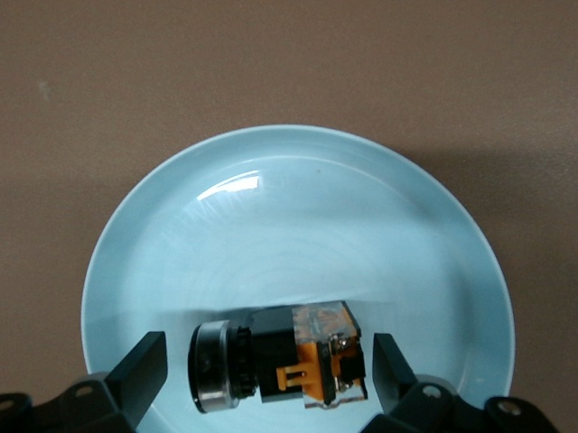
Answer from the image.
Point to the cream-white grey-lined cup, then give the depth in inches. I can't see the cream-white grey-lined cup here.
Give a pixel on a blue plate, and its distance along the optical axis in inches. (272,216), 6.1 inches
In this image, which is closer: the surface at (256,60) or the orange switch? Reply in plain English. Going with the orange switch.
